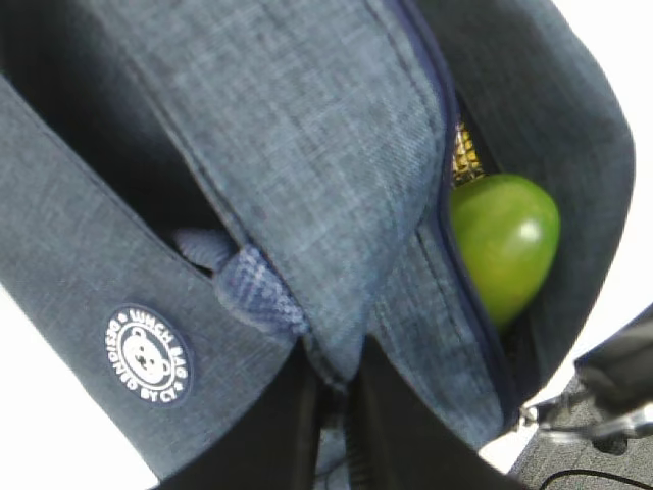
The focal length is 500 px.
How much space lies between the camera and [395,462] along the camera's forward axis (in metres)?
0.07

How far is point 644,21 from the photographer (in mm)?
457

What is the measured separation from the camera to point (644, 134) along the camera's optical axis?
0.41 metres

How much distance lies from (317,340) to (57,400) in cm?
18.5

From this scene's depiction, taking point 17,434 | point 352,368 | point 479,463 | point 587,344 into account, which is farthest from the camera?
point 587,344

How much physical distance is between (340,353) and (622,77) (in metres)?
0.43

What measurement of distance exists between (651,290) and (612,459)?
3.012 feet

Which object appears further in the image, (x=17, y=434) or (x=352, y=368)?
(x=17, y=434)

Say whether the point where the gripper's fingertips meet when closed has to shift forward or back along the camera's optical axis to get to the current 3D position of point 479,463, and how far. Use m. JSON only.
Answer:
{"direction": "back", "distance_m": 0.051}

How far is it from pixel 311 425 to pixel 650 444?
133.8 centimetres

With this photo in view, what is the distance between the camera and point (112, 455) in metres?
0.23

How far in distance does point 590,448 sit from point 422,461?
120.1 cm

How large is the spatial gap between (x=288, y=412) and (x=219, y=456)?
0.048ft

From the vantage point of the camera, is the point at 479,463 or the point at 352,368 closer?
the point at 479,463

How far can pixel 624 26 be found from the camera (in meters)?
0.44

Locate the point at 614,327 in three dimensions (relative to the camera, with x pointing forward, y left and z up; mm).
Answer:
(331, -188, -65)

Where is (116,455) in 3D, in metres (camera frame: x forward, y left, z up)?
(0.227, 0.094, -0.102)

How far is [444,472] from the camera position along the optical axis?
0.217ft

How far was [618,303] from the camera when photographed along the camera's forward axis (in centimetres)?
33.8

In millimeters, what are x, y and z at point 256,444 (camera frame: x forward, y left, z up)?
(72, 10, -31)

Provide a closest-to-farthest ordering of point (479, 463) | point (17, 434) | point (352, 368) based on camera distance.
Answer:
point (479, 463)
point (352, 368)
point (17, 434)

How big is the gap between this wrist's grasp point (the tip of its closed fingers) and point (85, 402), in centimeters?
16.2

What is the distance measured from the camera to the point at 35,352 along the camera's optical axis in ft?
0.74

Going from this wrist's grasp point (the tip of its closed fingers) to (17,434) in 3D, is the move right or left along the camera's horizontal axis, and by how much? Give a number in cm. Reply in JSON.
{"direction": "left", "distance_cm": 13.4}

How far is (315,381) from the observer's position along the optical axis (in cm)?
9.4

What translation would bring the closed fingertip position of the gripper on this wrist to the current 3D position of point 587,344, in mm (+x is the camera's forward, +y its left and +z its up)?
(197, -161, -41)
